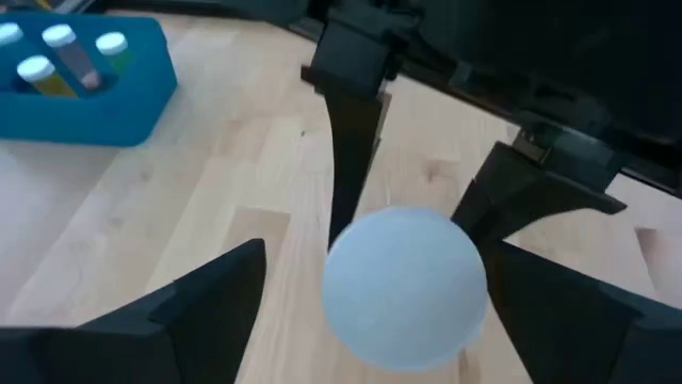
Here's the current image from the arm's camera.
Q1. From this vantage point, how far off is point 477,175?
A1. 0.152 m.

Q2. How far is point 635,265 from me, looking through this camera?
A2. 0.261 m.

Q3. More than 0.06 m between the camera and point 443,349?
A3. Yes.

Q4. At what distance from the camera does point 280,120 appear?
A4. 0.355 m.

Q5. Between point 363,312 and point 101,287, which is further from where the shot was taken?
A5. Point 101,287.

Q6. how far away is point 354,283 from the camera in this shot
A6. 0.091 m.

